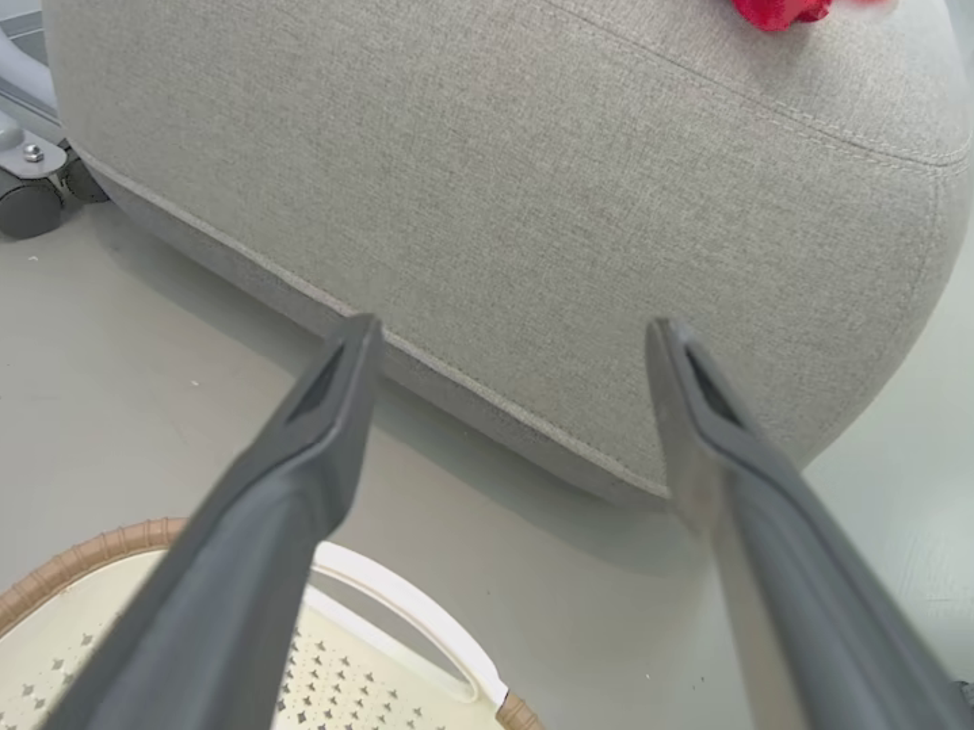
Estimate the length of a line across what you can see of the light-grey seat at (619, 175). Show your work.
True span ≈ 53.4 cm
Opposite edges: (67, 133), (968, 203)
Span in the image = √((968 - 67)² + (203 - 133)²) = 904 px
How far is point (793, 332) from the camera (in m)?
0.307
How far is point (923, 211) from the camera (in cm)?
29.0
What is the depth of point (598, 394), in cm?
36.2
